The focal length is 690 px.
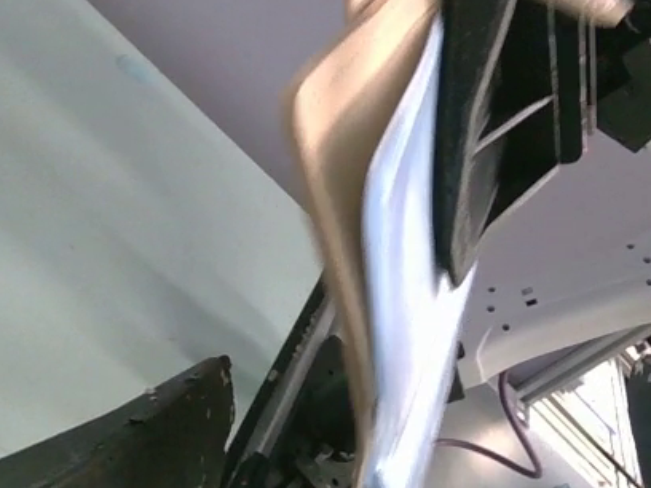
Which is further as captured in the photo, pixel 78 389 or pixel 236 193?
pixel 236 193

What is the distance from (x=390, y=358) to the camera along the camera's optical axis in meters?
0.121

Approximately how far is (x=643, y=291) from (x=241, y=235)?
0.370 meters

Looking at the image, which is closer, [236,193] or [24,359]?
[24,359]

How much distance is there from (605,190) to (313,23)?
14.21 inches

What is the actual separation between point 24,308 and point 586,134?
0.379 m

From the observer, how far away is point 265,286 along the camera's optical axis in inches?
25.42

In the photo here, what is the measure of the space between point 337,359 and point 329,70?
53.7cm

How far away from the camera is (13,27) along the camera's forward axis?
2.062 feet

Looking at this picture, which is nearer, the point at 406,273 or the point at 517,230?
the point at 406,273

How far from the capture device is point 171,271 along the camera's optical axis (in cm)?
57.5

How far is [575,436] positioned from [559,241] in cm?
30.7

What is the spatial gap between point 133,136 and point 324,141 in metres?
0.573

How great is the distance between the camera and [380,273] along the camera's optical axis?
11.3 cm

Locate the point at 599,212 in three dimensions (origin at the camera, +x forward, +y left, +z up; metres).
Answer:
(0.744, -0.310, 0.036)

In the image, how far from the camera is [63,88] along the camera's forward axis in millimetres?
624

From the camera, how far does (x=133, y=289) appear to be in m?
0.538

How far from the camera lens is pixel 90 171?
23.04 inches

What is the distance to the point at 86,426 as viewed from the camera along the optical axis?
10.8cm

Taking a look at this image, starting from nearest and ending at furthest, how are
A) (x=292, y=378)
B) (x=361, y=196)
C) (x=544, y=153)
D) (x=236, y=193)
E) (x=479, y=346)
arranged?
(x=361, y=196) < (x=544, y=153) < (x=479, y=346) < (x=292, y=378) < (x=236, y=193)

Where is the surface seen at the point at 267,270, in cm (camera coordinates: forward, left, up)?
(66.4, 5.2, -2.6)

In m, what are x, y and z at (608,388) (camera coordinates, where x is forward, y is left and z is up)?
(1.101, -0.483, -0.246)

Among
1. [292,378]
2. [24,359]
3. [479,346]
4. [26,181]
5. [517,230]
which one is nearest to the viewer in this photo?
[24,359]
